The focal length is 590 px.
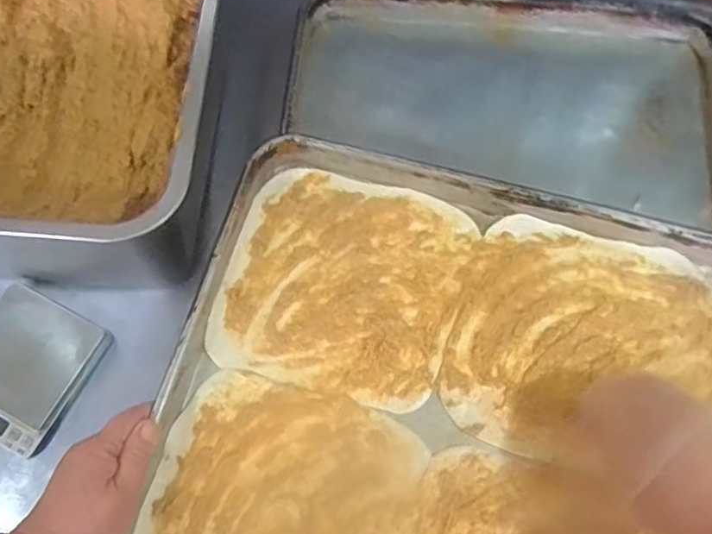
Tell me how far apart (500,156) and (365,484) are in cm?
32.2

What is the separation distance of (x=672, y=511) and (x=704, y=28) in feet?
1.58

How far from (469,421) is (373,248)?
157 millimetres

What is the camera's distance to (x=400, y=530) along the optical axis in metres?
0.40

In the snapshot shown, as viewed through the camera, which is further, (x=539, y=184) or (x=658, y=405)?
(x=539, y=184)

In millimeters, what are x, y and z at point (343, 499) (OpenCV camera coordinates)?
(-10, 168, 410)

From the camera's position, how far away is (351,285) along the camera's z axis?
1.567ft

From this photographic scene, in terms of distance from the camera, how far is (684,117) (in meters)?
0.61

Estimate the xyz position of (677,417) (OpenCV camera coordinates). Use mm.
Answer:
(180, 88, 349)

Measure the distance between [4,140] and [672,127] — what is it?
0.60 m

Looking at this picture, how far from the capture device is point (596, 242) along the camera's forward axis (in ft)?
1.65

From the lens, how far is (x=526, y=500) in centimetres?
42.0

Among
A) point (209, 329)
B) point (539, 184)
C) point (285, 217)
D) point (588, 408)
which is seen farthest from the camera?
point (539, 184)

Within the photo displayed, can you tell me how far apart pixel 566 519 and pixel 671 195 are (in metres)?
0.31

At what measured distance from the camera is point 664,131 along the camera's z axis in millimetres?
600

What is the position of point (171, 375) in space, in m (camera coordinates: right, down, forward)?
(-0.137, 0.081, 0.416)

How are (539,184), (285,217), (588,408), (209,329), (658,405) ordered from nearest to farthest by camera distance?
(658,405), (588,408), (209,329), (285,217), (539,184)

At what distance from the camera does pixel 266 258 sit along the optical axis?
481 mm

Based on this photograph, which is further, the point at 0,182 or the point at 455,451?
the point at 0,182

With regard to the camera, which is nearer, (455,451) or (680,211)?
(455,451)

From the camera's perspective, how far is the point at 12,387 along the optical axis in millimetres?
468

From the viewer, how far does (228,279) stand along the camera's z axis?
0.47 m

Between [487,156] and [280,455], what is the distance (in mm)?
330
